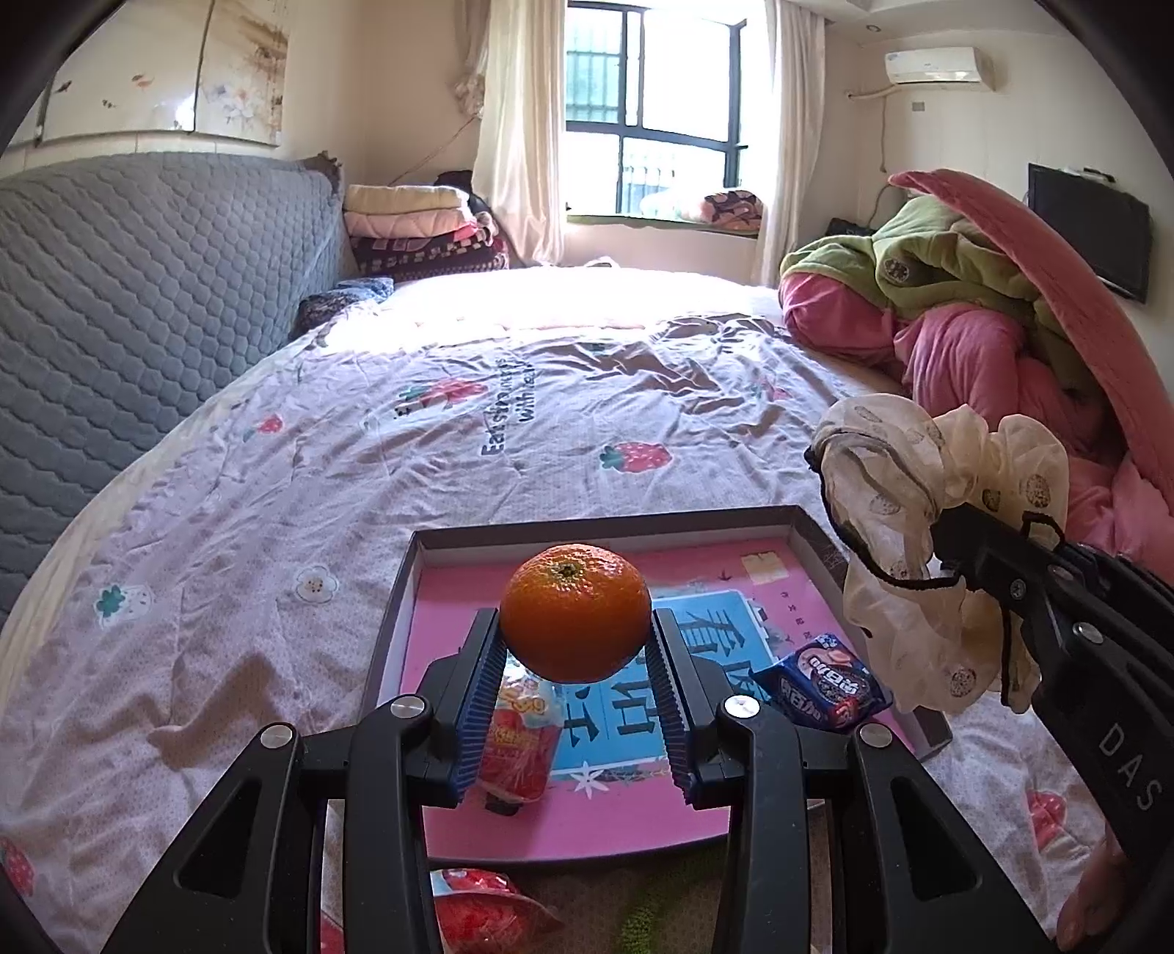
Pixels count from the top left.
closest to lens, the orange or the red snack bag at pixel column 527, row 717 = The orange.
Euclidean distance the red snack bag at pixel column 527, row 717 to the orange at pixel column 577, row 607 = 10.6 cm.
object width the orange = 3.7 cm.
